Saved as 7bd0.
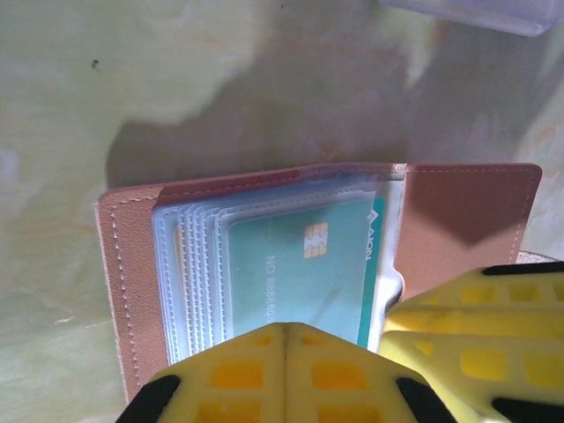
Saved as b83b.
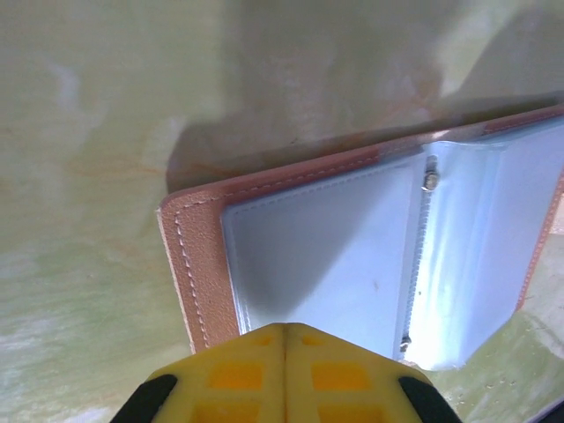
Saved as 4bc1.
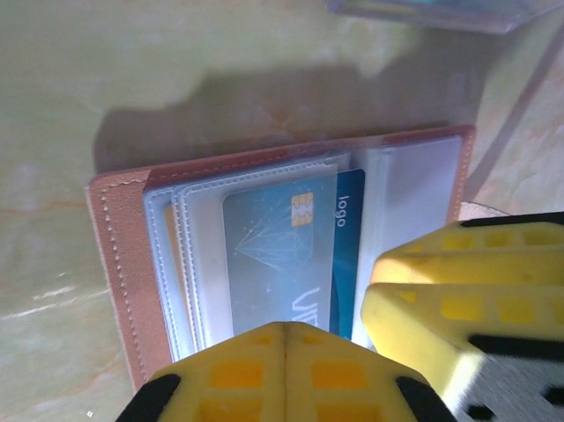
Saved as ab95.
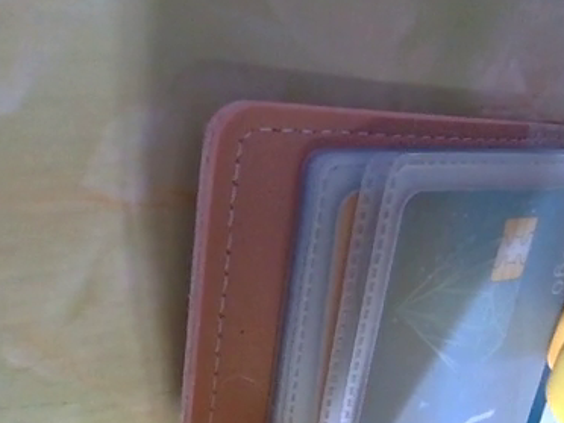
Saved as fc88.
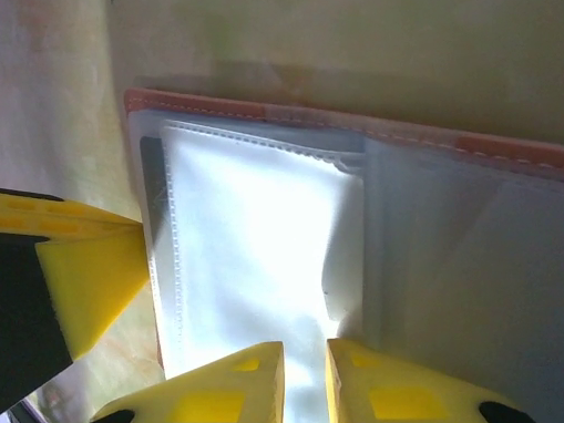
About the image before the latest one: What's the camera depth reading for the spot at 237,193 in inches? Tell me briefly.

The camera is 2.9in from the spot at 237,193.

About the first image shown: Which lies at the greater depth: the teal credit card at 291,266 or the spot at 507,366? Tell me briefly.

That would be the teal credit card at 291,266.

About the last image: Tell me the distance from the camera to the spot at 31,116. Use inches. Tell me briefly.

Looks like 7.7in.

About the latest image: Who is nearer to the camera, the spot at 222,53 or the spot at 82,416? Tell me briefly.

The spot at 222,53 is the nearer one.

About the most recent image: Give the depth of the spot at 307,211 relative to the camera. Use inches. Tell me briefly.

3.7in from the camera.

